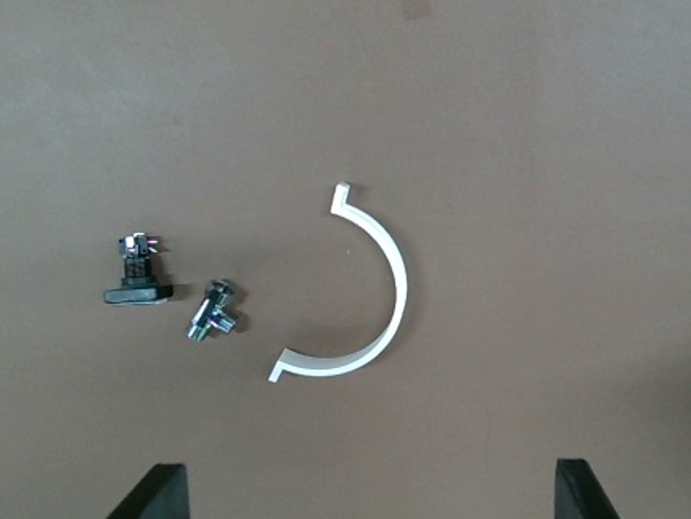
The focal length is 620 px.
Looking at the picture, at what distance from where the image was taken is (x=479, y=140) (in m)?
0.52

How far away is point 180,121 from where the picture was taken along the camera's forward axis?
22.25 inches

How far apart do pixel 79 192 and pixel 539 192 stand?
16.37 inches

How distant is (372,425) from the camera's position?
0.60m

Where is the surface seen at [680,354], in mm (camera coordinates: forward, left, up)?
(530, -300, -86)

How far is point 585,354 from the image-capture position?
54.6 centimetres

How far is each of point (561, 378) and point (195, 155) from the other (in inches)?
15.26

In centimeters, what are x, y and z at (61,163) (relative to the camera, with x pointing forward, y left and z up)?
(59.4, 25.6, 8.8)

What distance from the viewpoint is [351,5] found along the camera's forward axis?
517 mm

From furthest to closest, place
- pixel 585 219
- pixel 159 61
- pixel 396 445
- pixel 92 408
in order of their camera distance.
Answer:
1. pixel 92 408
2. pixel 396 445
3. pixel 159 61
4. pixel 585 219

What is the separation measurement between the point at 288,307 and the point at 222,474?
18.9 centimetres

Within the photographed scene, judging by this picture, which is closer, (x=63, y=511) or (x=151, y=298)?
(x=151, y=298)

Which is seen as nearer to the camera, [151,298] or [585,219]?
[585,219]

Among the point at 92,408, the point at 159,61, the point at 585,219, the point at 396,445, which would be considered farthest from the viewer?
the point at 92,408

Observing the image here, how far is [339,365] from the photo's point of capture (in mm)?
572

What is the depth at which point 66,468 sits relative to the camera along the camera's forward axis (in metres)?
0.67

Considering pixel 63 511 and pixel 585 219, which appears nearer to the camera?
pixel 585 219

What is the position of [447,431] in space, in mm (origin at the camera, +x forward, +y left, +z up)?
(586, -97, -162)

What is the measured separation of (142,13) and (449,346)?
39.7 centimetres

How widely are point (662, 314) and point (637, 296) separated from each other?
28 mm

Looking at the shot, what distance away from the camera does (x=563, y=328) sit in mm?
544

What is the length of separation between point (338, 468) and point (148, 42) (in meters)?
0.43

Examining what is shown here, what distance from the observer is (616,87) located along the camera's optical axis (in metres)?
0.49
